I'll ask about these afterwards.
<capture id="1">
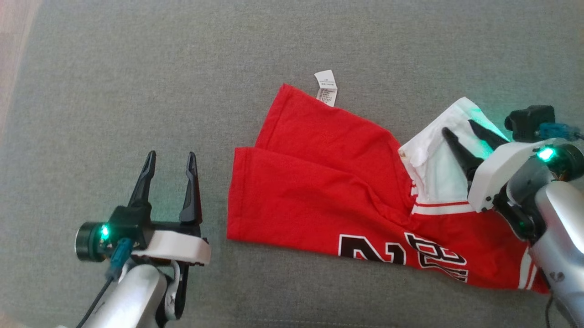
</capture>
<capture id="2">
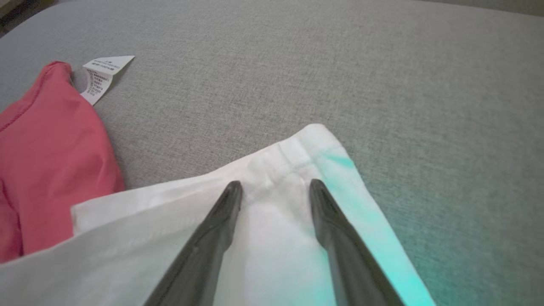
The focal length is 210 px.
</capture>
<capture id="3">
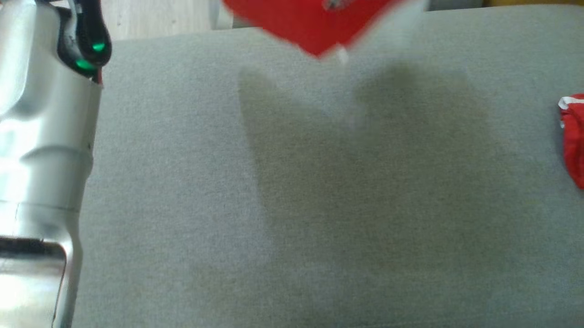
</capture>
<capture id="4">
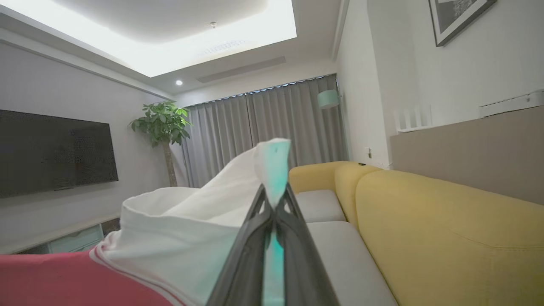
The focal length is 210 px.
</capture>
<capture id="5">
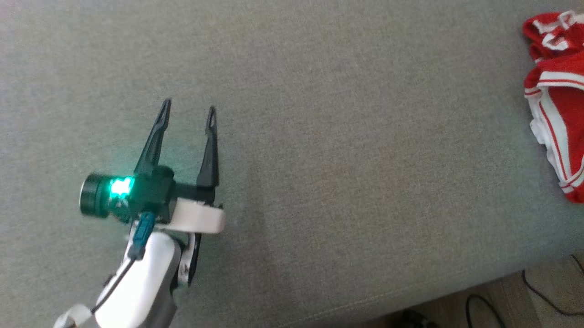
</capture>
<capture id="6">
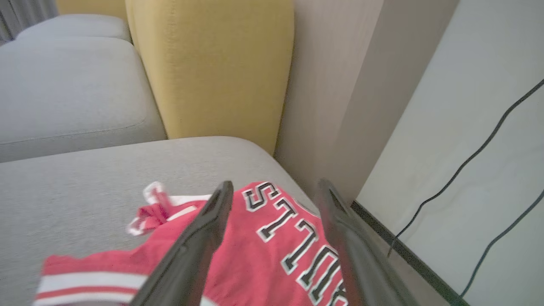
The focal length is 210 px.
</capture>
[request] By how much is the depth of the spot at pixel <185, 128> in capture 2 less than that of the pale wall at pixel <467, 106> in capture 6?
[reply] 15.7 inches.
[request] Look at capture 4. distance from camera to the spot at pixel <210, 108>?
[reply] Approx. 150.9 inches.
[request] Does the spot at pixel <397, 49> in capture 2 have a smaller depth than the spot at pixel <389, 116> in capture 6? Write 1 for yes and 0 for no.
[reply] 1
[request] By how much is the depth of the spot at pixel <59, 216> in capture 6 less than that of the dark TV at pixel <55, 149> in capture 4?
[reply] 67.2 inches.
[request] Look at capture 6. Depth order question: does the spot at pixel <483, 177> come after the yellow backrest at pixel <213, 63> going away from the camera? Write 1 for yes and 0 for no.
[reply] 1
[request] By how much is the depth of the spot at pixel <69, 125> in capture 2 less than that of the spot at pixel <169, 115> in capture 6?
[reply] 13.2 inches.
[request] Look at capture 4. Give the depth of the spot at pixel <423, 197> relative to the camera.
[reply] Approx. 24.2 inches.
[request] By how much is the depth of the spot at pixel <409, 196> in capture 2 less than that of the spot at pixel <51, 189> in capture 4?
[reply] 69.0 inches.
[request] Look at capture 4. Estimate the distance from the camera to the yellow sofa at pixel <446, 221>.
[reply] Approx. 18.4 inches.
